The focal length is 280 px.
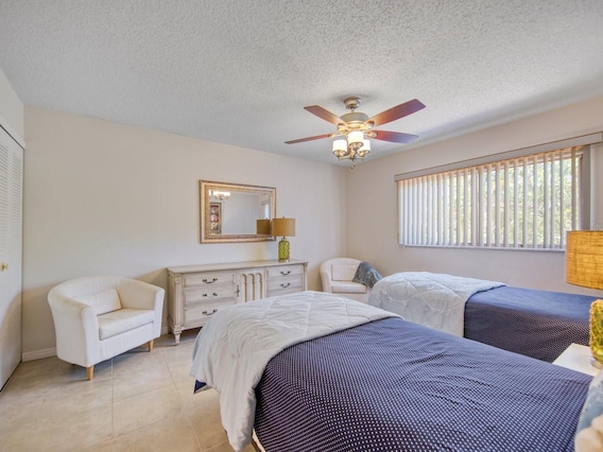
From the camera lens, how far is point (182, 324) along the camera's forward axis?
300cm

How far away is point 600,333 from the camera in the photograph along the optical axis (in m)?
1.30

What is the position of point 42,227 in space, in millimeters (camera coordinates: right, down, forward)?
(-2590, 16, 2662)

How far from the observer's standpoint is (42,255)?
2.65m

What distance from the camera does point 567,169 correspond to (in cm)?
279

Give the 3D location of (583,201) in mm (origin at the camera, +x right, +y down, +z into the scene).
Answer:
(2616, -233, 2665)

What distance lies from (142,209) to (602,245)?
379cm

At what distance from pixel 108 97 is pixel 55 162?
38.2 inches

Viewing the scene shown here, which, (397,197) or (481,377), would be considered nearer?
(481,377)

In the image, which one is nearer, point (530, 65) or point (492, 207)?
point (530, 65)

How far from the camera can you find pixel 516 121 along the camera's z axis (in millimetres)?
3090

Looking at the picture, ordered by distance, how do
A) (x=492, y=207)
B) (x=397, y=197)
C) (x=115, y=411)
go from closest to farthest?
(x=115, y=411)
(x=492, y=207)
(x=397, y=197)

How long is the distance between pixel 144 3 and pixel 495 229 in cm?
379

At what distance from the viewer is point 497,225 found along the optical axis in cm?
326

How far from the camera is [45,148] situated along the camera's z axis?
2.69m

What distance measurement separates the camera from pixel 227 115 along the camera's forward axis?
288 cm

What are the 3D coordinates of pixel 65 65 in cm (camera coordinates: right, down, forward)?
(-176, -120, 199)

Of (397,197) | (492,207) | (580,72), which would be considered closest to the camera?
(580,72)

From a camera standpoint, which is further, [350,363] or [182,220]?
[182,220]

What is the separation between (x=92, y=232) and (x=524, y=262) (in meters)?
4.68

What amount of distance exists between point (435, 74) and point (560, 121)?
1.62m

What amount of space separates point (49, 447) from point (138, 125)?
2963 mm

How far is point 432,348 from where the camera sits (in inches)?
53.0
